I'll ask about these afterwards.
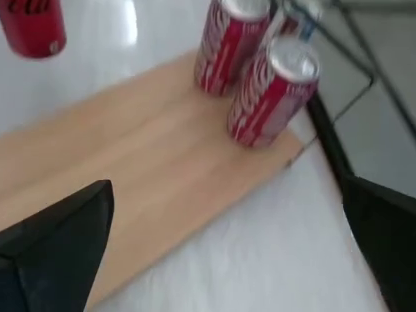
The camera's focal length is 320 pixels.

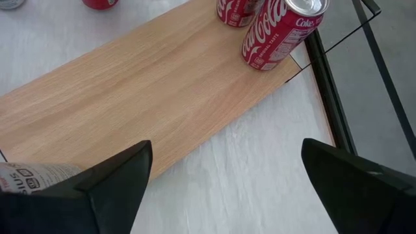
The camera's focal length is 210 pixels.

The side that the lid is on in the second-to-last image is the right.
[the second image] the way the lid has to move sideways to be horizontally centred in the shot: left.
